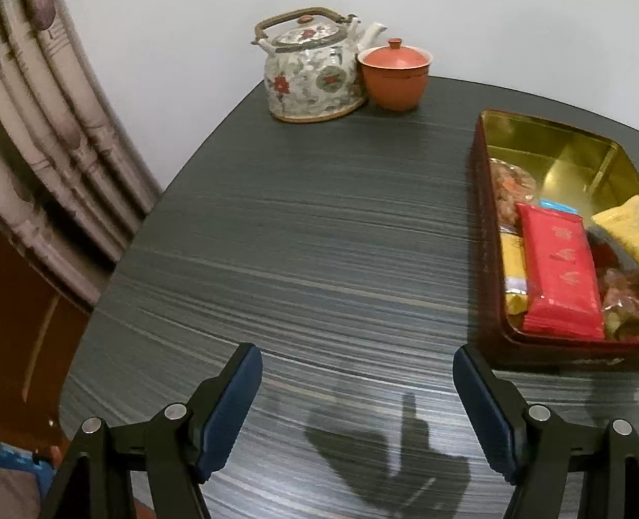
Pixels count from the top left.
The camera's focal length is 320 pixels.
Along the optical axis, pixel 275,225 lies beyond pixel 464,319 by 78 millimeters.
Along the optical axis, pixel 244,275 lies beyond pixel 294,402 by 63 millimeters.
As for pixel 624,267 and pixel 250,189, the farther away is pixel 250,189.
